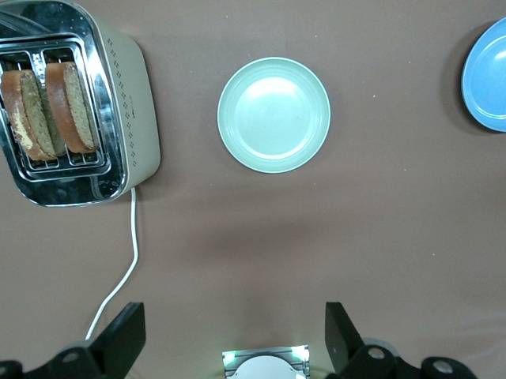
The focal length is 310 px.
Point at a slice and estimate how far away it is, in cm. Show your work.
Pixel: (64, 88)
Endpoints: (56, 63), (82, 152)
Size in pixels = sqrt((82 - 56)^2 + (152 - 63)^2) = 93 px
True size ≈ 10.2 cm
Distance from the camera = focal length * true size / size in pixels = 310 * 10.2 / 93 = 34.0 cm
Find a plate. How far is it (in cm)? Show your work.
Pixel: (274, 106)
Endpoints: (273, 58), (273, 172)
Size in pixels = 172 - 58 = 114 px
True size ≈ 19.8 cm
Distance from the camera = focal length * true size / size in pixels = 310 * 19.8 / 114 = 53.8 cm
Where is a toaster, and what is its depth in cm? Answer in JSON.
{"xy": [41, 31], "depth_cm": 35.2}
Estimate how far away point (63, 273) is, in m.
0.63
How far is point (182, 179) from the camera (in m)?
0.59
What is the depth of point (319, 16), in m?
0.52
